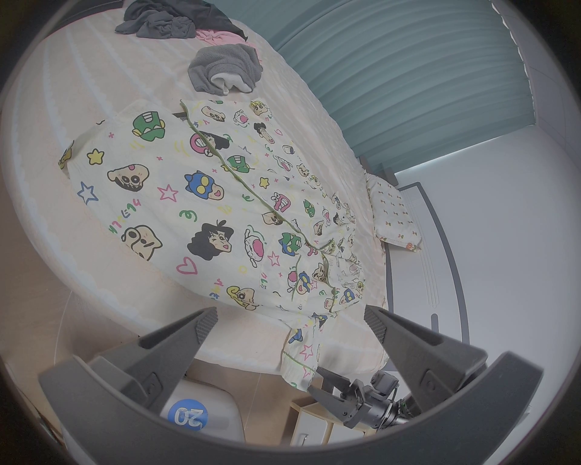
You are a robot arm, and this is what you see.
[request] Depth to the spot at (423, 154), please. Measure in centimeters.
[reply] It's 123.8cm away.
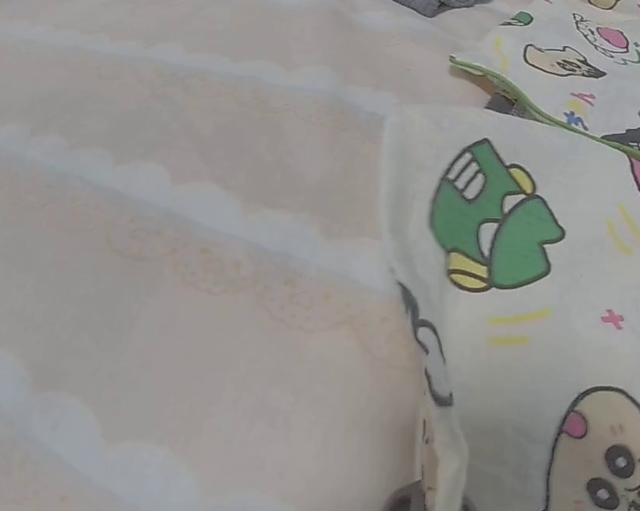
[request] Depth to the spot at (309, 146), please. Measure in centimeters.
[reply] It's 14.9cm away.
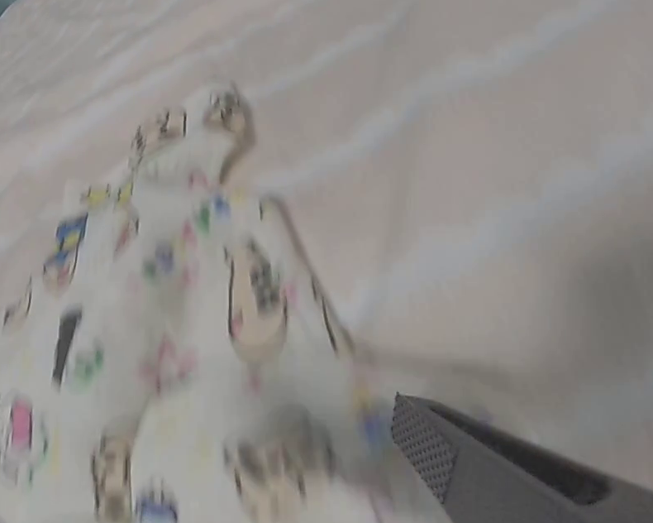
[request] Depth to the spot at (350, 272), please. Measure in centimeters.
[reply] It's 18.5cm away.
